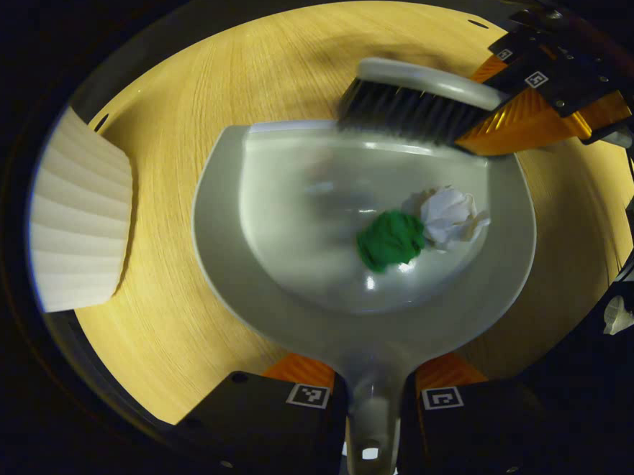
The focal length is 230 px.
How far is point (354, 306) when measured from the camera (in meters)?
0.127

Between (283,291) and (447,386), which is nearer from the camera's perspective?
(447,386)

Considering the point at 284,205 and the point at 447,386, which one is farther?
the point at 284,205

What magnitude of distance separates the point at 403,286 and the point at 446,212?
0.182 ft

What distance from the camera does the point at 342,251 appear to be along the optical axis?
0.130m

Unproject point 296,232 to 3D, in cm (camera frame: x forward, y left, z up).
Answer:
(13.3, 1.2, 0.3)

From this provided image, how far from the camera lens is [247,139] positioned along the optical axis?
0.134m

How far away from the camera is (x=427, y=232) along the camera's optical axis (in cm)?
11.5

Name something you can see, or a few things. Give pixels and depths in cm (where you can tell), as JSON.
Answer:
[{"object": "white paper wad", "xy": [447, 215], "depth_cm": 11.3}, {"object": "wooden desktop", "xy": [201, 95]}, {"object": "white ribbed garbage bin", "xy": [78, 218]}, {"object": "grey dustpan", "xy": [287, 275], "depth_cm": 13.3}, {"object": "small broom", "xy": [417, 106]}, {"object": "green crumpled ball", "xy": [389, 241], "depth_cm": 11.4}]

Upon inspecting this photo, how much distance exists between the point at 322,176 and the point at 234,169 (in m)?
0.056

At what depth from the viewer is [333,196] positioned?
130 mm

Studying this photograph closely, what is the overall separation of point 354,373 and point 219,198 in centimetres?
12.7

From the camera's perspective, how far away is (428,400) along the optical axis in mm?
55

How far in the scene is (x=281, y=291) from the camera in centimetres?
13.0

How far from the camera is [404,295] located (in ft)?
0.407

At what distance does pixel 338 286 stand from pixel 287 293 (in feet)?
0.100

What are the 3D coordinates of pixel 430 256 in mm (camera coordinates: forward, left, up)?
(122, -66, -13)
